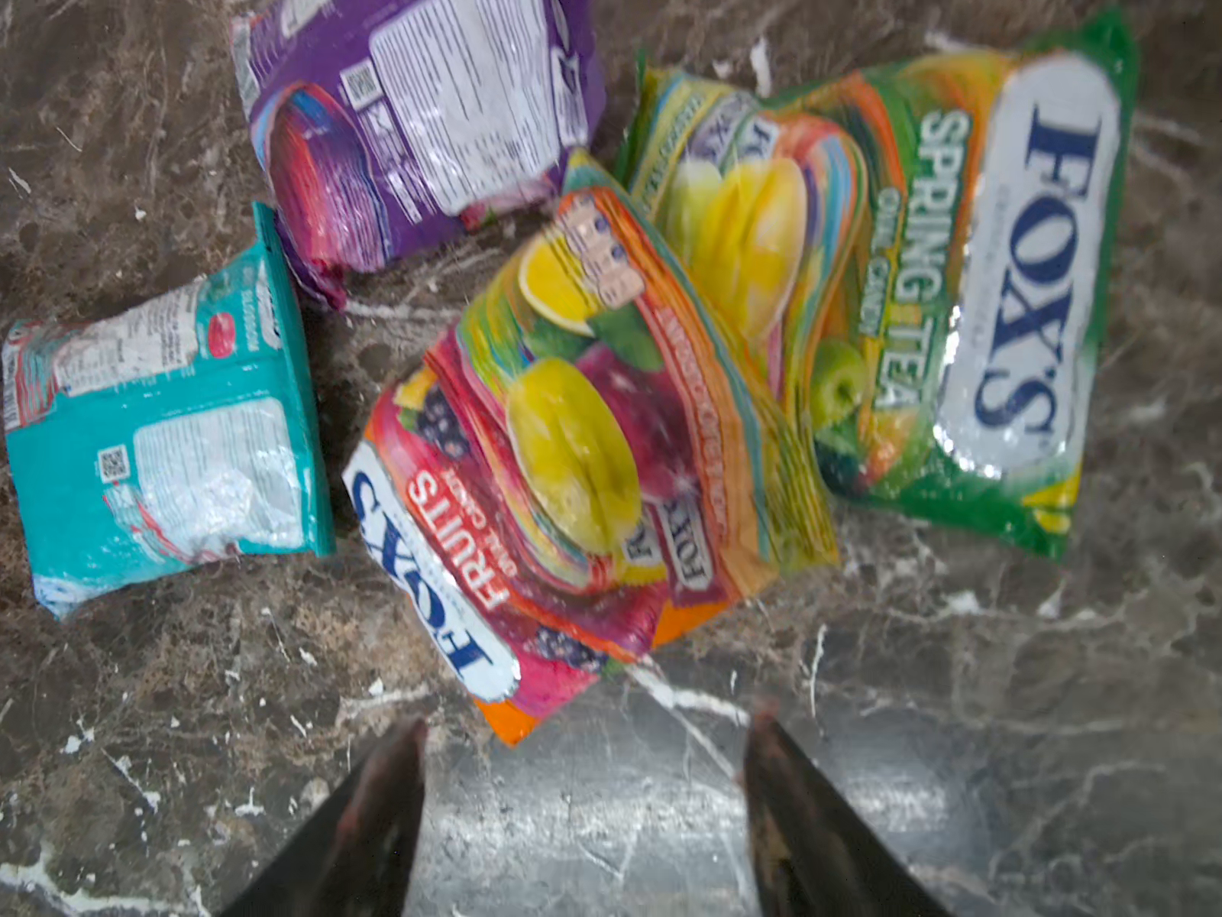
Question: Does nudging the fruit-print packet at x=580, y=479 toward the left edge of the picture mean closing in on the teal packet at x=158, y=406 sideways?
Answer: Yes.

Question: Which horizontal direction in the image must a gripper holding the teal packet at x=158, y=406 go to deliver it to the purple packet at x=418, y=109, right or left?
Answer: Right.

